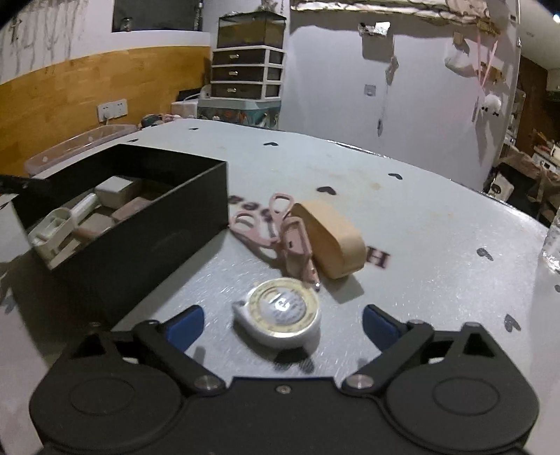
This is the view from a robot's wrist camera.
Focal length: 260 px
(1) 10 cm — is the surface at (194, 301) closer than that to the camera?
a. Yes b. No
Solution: b.
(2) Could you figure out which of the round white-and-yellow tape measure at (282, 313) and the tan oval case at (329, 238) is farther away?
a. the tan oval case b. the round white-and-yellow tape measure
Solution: a.
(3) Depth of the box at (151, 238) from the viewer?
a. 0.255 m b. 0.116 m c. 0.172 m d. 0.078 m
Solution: c.
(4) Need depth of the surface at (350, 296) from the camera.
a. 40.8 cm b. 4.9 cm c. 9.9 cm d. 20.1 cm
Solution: d.
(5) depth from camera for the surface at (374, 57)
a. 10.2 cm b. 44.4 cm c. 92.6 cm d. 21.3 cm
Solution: c.
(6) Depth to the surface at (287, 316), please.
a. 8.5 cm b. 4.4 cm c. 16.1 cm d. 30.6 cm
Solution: c.
